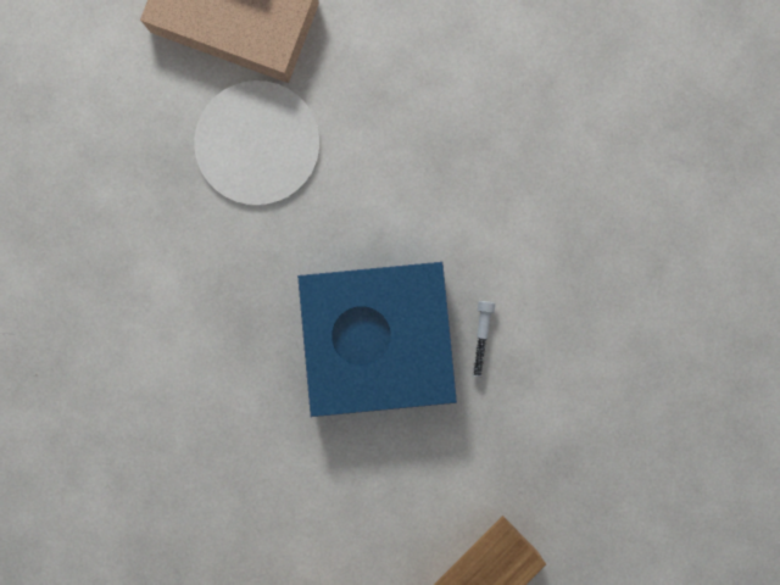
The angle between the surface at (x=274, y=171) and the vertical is 90 degrees.
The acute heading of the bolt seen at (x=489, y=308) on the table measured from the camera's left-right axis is 82 degrees.
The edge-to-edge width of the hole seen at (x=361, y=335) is 4 centimeters.
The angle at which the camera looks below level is 88 degrees.
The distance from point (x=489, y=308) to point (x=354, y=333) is 10 centimeters.
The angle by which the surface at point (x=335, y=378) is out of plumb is 90 degrees.
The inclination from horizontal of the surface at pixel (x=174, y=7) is 0 degrees.
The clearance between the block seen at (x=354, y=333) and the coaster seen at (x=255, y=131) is 6 centimeters.
